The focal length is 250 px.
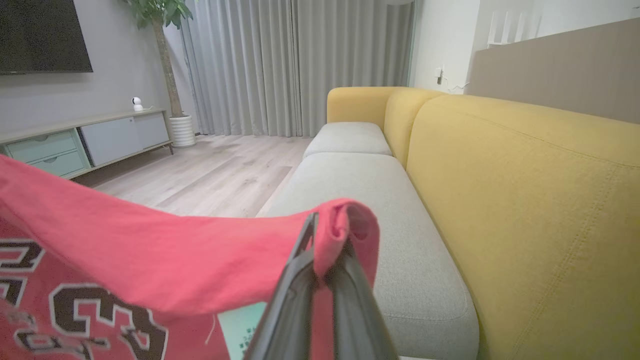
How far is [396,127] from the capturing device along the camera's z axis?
5.598 feet

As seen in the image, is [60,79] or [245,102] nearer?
[60,79]

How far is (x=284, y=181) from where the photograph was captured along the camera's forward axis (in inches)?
78.42

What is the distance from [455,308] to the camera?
0.483 m

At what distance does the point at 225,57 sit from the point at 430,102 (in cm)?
315.1

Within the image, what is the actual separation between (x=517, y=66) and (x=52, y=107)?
3.044 m

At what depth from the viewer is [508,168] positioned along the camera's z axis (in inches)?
18.85

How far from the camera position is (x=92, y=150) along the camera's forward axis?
6.141 feet

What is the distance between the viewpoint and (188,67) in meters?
3.419

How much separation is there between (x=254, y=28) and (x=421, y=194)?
10.643 feet

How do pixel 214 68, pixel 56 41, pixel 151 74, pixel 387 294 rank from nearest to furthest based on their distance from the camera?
pixel 387 294 < pixel 56 41 < pixel 151 74 < pixel 214 68

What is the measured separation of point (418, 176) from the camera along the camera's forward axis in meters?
1.142

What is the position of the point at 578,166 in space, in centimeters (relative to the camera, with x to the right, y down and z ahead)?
(37.8, -4.9, 34.5)

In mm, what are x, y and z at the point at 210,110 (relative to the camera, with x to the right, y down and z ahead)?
(-1633, -1337, 3644)

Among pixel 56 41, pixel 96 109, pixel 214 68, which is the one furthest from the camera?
pixel 214 68

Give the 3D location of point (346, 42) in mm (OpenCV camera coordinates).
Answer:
(327, -1959, 3036)

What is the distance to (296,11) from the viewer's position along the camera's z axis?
2.966 metres

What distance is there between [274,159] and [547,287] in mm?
2394

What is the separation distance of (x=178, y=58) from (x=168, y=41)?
26.0cm

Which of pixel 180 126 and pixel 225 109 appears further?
pixel 225 109

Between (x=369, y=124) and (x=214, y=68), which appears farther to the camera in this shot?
(x=214, y=68)

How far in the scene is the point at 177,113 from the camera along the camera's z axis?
3.006m

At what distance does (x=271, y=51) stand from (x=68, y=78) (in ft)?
7.002
